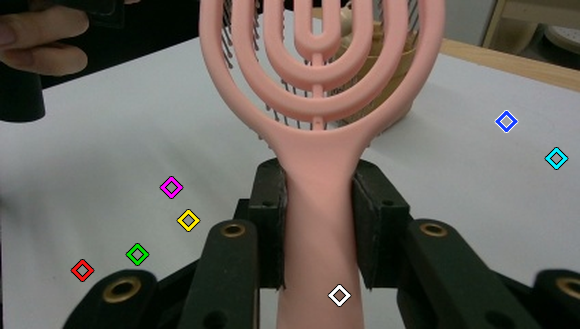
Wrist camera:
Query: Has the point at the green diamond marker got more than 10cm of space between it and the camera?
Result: yes
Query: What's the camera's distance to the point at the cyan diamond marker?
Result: 24cm
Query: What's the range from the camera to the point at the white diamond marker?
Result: 8cm
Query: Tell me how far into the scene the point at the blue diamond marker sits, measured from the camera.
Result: 28cm
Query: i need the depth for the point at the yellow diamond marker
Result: 23cm
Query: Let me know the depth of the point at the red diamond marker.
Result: 21cm
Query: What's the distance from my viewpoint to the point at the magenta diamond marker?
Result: 26cm
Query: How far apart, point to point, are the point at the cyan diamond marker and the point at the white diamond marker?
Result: 26cm
